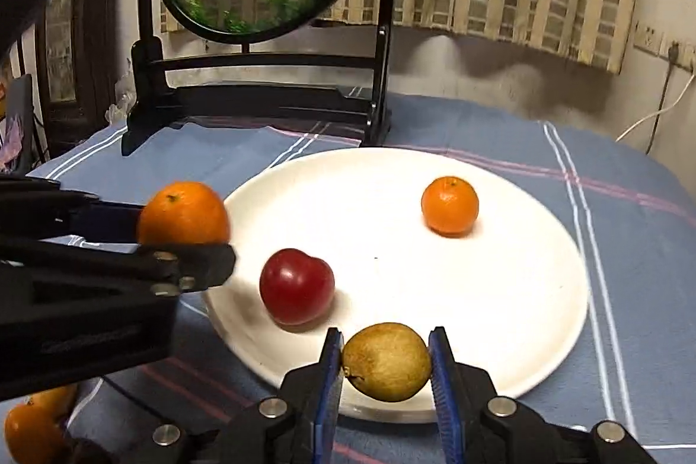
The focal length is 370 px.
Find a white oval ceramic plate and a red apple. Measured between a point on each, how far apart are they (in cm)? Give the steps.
White oval ceramic plate: at (506, 288), depth ≈ 23.9 cm
Red apple: at (296, 283), depth ≈ 18.4 cm
Gap across the image ≈ 12.9 cm
Depth gap = 23.9 - 18.4 = 5.5 cm
Total distance = sqrt(gap across the image^2 + depth gap^2) = sqrt(12.9^2 + 5.5^2) = 14.0 cm
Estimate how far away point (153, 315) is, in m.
0.07
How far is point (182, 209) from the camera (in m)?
0.13
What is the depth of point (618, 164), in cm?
40.7
